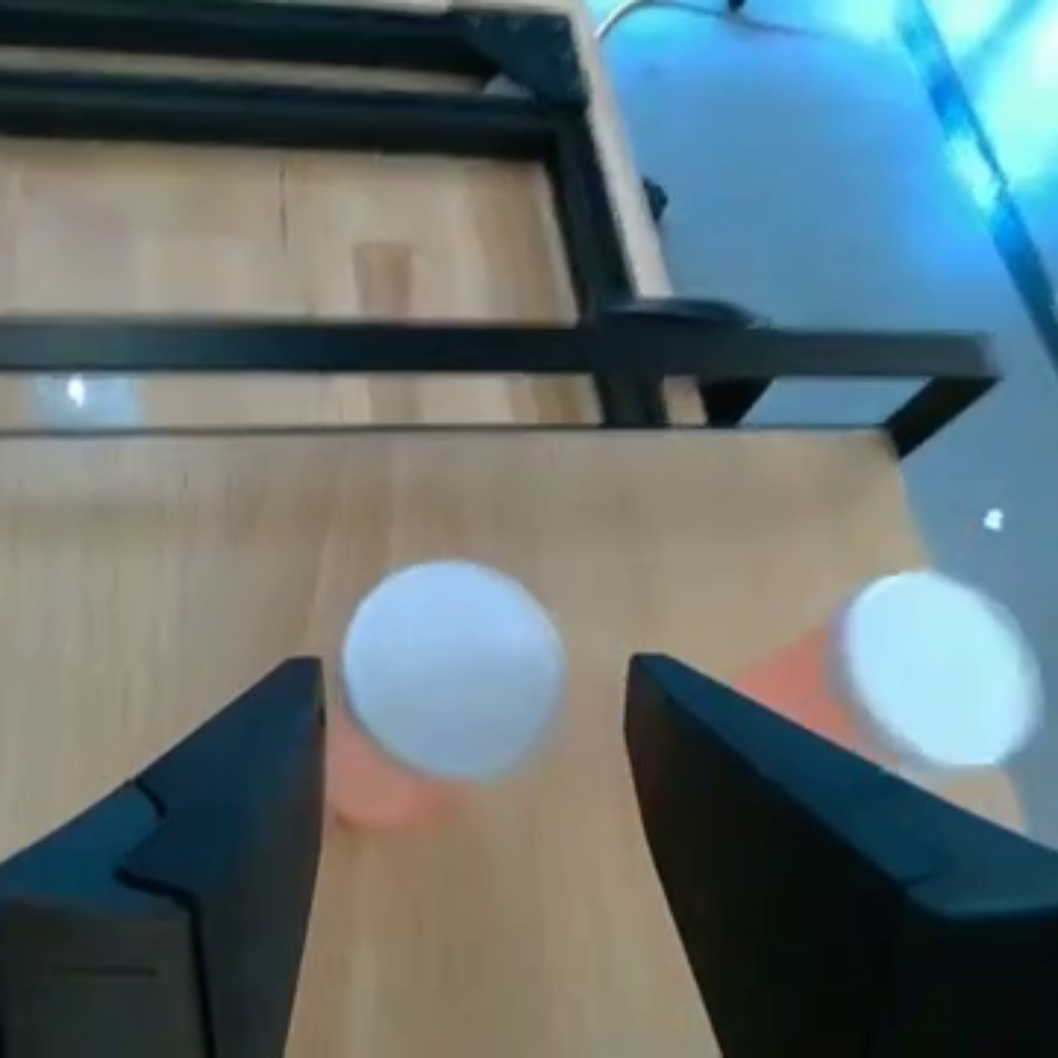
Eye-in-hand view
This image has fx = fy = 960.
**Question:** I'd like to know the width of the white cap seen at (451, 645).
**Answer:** 2.5 centimetres

